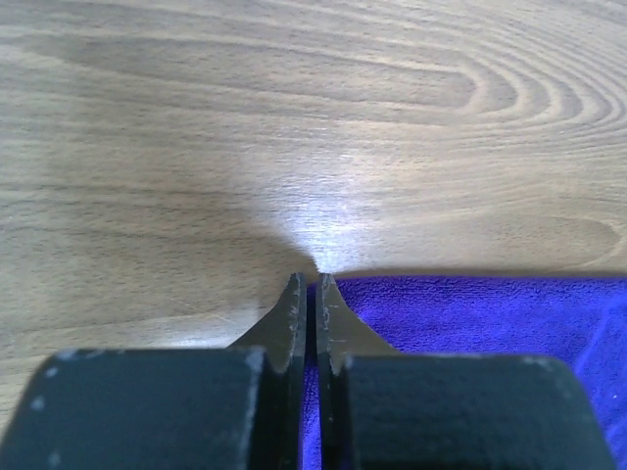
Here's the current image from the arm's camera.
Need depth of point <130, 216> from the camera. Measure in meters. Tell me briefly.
It's roughly 0.126 metres from the lens.
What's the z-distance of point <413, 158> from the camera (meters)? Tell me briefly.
Roughly 0.156 metres from the viewpoint.
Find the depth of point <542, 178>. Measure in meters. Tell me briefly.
Approximately 0.183 metres.
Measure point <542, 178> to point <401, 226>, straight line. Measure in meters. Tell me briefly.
Approximately 0.080 metres.
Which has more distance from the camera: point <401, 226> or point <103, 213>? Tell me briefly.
My answer is point <401, 226>.
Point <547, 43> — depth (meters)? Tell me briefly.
That's 0.165 metres.
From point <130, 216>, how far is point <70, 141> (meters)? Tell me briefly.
Best guess: 0.028 metres.
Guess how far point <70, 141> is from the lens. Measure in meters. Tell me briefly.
0.115 metres or so.
